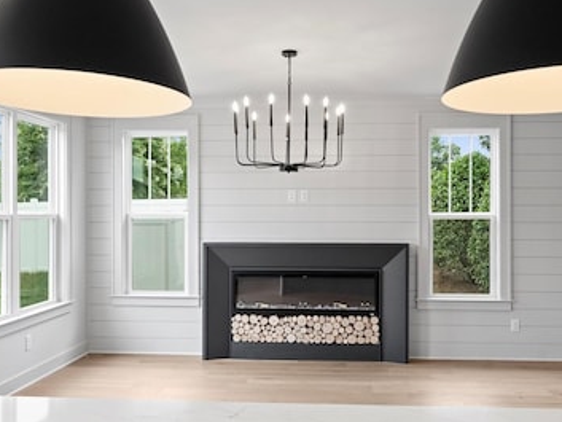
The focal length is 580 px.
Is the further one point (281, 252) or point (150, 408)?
point (281, 252)

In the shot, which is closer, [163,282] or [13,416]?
[13,416]

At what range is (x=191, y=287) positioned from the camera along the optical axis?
18.9ft

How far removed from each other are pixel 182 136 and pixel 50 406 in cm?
453

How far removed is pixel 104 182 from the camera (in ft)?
19.1

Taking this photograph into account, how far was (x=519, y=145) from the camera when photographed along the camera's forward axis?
534cm

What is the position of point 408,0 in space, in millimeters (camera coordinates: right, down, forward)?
(689, -1131, 3107)

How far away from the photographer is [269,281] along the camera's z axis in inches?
222

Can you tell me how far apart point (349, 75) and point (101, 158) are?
2.64 metres

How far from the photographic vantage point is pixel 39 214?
512 cm

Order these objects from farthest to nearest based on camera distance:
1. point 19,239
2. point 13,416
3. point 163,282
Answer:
point 163,282, point 19,239, point 13,416

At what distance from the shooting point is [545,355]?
17.4 feet

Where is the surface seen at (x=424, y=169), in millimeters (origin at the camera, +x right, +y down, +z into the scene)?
(1371, -393, 5467)

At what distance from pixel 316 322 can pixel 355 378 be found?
0.80 m

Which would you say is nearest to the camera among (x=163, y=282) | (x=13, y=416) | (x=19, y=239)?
(x=13, y=416)

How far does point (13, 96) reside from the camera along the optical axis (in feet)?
4.26

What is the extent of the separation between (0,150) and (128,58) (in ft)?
13.5

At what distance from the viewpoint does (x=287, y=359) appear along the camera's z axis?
17.9 feet

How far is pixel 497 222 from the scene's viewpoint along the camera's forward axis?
543 centimetres

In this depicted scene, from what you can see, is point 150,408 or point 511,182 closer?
point 150,408

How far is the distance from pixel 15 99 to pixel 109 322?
4837 millimetres

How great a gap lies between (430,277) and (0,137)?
3889 millimetres

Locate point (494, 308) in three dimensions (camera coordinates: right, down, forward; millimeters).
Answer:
(2021, 920, 5364)
